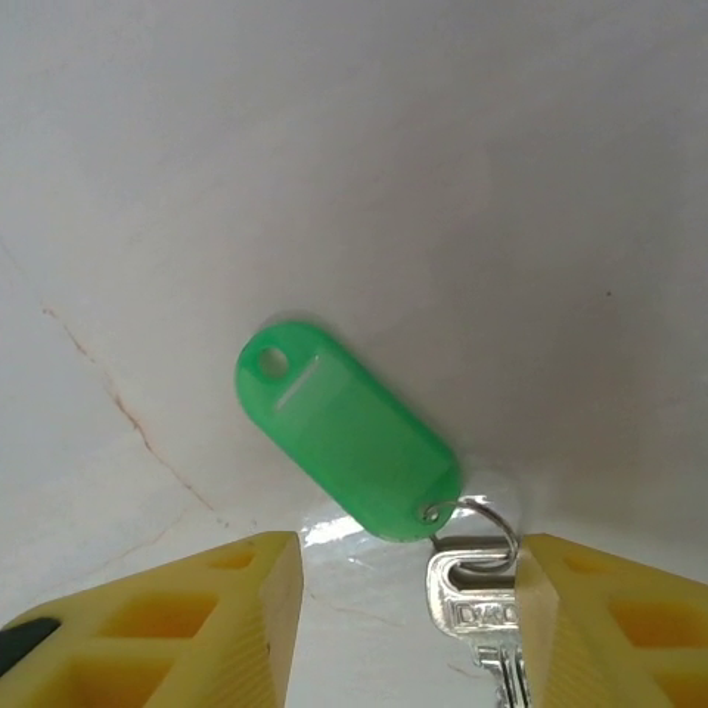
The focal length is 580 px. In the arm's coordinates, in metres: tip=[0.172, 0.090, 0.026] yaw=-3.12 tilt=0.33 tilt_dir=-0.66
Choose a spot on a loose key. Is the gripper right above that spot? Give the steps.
Loose key: at (471, 592)
Spot straight below the gripper: (424, 528)
Offset right in the picture ~ 0.008 m
Offset up in the picture ~ -0.014 m
Picture right, in the arm's axes = (cos(yaw), sin(yaw)) = (cos(-3.12), sin(-3.12)) = (-1.000, -0.022)
Picture up, in the arm's axes = (-sin(yaw), cos(yaw)) = (0.022, -1.000)
Move = offset right * picture right + offset up * picture up = 0.008 * (-1.000, -0.022) + (-0.014) * (0.022, -1.000) = (-0.008, 0.014) m
Target = tip + move = (0.172, 0.090) + (-0.008, 0.014) = (0.164, 0.104) m
Length of the move = sqrt((-0.008)**2 + 0.014**2) = 0.016 m
Lined up (within 0.02 m)? 0.016 < 0.02, so yes
